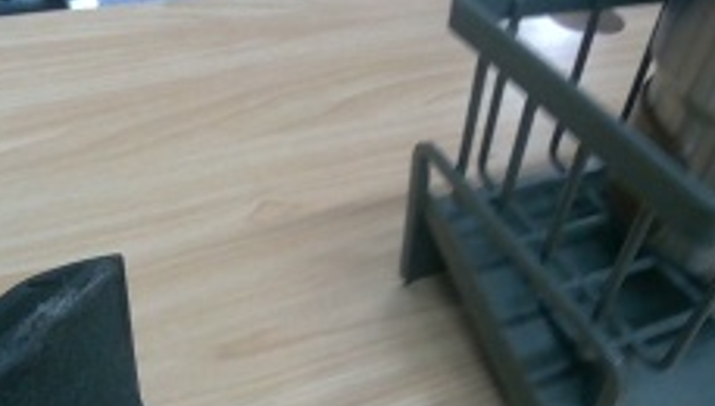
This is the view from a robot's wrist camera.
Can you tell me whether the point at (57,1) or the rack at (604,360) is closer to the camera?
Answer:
The rack at (604,360)
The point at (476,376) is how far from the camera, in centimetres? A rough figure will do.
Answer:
20cm
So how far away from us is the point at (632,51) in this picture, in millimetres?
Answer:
390mm
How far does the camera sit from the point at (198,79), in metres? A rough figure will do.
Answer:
0.33m
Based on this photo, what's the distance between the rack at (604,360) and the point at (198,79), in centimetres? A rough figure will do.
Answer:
25cm
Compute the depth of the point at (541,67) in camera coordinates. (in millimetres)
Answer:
143mm
